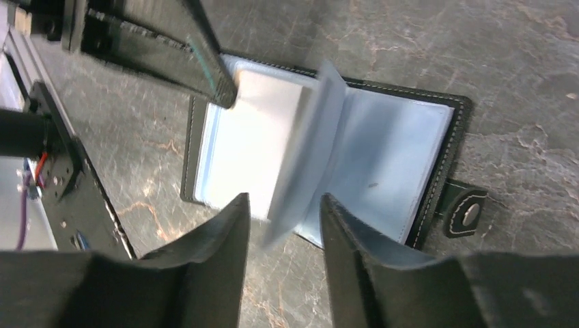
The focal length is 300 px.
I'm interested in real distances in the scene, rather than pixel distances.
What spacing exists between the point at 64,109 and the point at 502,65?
481 millimetres

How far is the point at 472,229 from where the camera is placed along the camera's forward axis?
0.464 feet

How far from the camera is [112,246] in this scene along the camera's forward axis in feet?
1.018

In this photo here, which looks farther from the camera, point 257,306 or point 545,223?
point 257,306

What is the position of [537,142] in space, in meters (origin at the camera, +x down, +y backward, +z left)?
(-0.010, -0.132, -0.113)

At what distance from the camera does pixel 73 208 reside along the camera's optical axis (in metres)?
0.356

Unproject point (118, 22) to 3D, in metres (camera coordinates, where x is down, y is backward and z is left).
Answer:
(-0.074, -0.152, 0.088)

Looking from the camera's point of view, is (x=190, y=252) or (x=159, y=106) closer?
(x=190, y=252)

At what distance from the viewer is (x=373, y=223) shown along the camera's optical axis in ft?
0.548

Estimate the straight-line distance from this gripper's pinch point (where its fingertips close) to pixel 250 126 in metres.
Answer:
0.049

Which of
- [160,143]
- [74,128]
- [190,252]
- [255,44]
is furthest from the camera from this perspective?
[74,128]

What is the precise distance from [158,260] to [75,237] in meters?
0.358

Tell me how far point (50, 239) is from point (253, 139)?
37.8cm

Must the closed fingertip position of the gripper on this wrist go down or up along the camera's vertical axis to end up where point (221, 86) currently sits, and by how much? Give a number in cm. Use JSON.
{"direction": "up", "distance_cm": 6.1}

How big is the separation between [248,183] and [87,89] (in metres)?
0.317

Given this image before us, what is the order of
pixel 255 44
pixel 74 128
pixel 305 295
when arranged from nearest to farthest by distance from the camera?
pixel 305 295 → pixel 255 44 → pixel 74 128

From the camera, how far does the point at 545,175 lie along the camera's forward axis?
0.427ft

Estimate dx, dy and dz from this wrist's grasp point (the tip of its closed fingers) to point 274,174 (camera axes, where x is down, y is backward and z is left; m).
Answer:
(-0.011, -0.014, 0.006)

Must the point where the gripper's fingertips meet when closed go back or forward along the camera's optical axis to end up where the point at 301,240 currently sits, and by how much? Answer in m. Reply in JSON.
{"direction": "forward", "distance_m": 0.043}

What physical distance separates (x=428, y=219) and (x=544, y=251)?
48mm

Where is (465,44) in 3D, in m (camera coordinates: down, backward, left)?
(-0.062, -0.150, -0.091)

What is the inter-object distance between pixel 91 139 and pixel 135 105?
0.312ft

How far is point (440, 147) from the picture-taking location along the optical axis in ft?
0.498

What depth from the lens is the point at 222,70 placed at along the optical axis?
162mm

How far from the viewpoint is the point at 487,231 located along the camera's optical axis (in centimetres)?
14.0

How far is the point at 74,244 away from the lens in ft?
1.124

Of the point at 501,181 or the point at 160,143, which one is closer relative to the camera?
the point at 501,181
